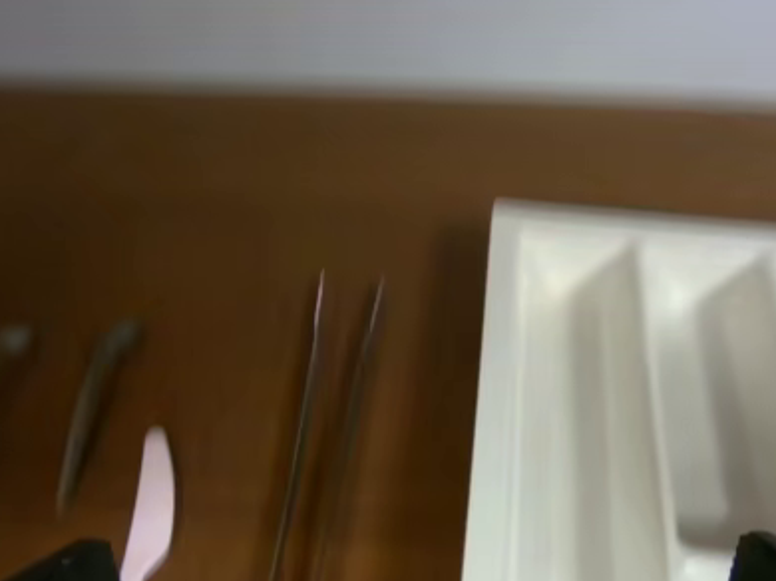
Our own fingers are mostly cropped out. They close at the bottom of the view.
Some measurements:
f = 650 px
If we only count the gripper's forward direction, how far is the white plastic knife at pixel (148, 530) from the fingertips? Approximately 0.190 meters
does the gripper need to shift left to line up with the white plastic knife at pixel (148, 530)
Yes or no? Yes
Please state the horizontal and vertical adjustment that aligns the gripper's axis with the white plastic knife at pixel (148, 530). Left by 0.148 meters, down by 0.166 meters
